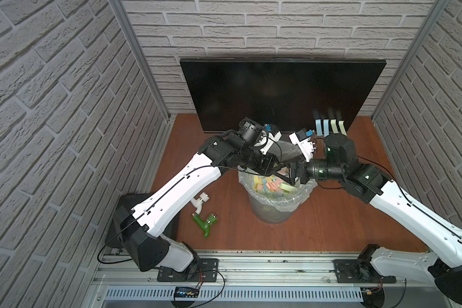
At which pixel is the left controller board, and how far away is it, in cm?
(179, 291), 73.4 cm
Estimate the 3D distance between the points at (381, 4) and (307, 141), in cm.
64.7
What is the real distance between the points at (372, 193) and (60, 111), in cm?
81.8
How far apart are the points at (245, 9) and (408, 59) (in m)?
0.737
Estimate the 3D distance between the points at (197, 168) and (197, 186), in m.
0.037
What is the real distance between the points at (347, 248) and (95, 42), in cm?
113.6
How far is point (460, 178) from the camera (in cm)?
73.0
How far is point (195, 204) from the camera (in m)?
0.894
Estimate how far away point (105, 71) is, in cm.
76.9
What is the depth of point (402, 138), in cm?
103.1
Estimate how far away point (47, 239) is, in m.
0.567
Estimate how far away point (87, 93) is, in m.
0.683
